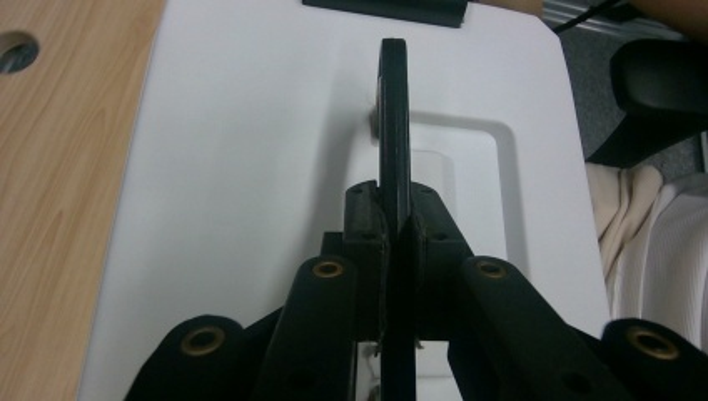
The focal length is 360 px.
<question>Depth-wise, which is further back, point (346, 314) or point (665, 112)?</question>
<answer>point (665, 112)</answer>
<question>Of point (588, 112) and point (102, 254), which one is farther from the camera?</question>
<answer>point (588, 112)</answer>
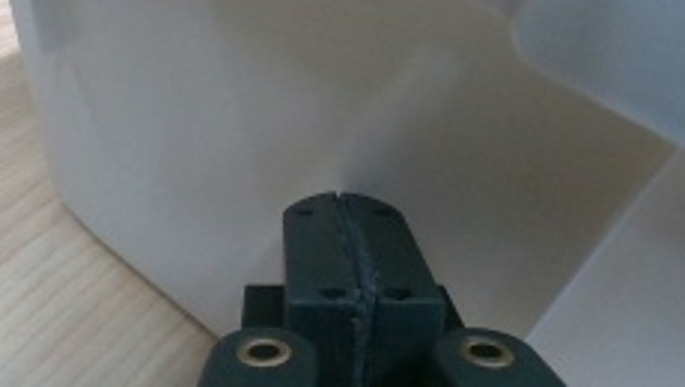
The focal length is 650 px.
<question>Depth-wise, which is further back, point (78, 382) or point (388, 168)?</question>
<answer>point (78, 382)</answer>
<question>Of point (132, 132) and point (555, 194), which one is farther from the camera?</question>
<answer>point (132, 132)</answer>
